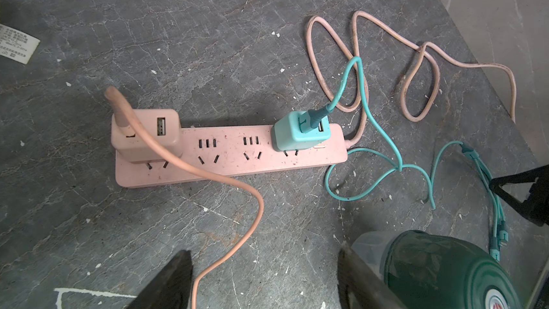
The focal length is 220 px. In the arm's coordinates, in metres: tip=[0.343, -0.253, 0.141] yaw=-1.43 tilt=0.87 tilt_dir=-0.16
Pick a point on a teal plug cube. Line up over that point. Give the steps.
Teal plug cube: pixel (289, 138)
Going straight down, the gripper lands at: (220, 243)
Error right in the image ~ 0.044 m
Error up in the image ~ 0.081 m
Image right, in the arm's axes = (cos(yaw), sin(yaw)) = (cos(-1.43), sin(-1.43)) = (0.140, -0.990)
Image up, in the arm's axes = (-sin(yaw), cos(yaw)) = (0.990, 0.140)
Move = error right * image right + error up * image up = 0.044 * (0.140, -0.990) + 0.081 * (0.990, 0.140) = (0.086, -0.032) m
New position = tip + move = (0.343, -0.253) + (0.086, -0.032) = (0.429, -0.285) m
Length of the move = sqrt(0.086**2 + (-0.032)**2) = 0.092 m
Lined up to begin with (within 0.02 m)? 0.092 >= 0.02, so no
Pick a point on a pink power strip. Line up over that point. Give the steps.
Pink power strip: pixel (231, 151)
Going straight down, the gripper lands at: (220, 243)
Error right in the image ~ 0.001 m
Error up in the image ~ 0.077 m
Image right, in the arm's axes = (cos(yaw), sin(yaw)) = (cos(-1.43), sin(-1.43)) = (0.140, -0.990)
Image up, in the arm's axes = (-sin(yaw), cos(yaw)) = (0.990, 0.140)
Move = error right * image right + error up * image up = 0.001 * (0.140, -0.990) + 0.077 * (0.990, 0.140) = (0.076, 0.010) m
New position = tip + move = (0.343, -0.253) + (0.076, 0.010) = (0.419, -0.243) m
Length of the move = sqrt(0.076**2 + 0.010**2) = 0.077 m
Lined up to begin with (within 0.02 m)? 0.077 >= 0.02, so no
